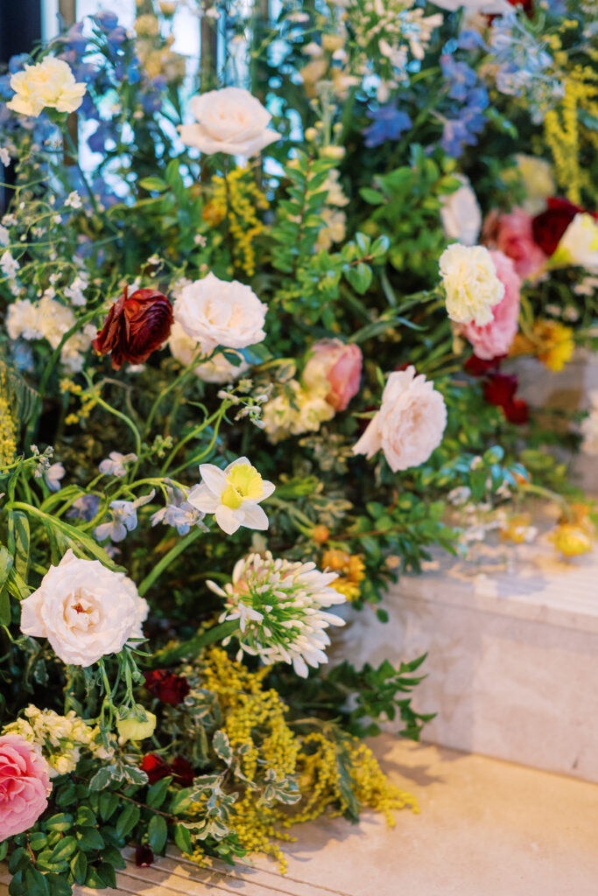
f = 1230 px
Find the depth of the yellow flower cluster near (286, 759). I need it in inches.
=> 33.6
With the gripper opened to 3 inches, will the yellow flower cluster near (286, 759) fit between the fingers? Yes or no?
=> no
